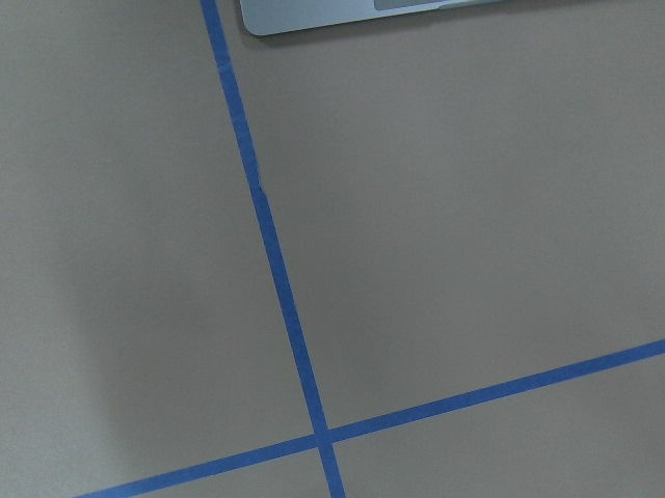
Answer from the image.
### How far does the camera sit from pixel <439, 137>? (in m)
0.328 meters.

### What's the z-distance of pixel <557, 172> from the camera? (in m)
0.333 meters.

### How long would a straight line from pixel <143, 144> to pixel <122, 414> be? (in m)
0.184 meters.

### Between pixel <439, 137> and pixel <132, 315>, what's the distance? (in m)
0.240 meters.

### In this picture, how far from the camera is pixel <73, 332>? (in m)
0.325 meters.

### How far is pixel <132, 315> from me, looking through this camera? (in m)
0.326 meters.

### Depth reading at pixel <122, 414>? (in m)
0.329 meters.

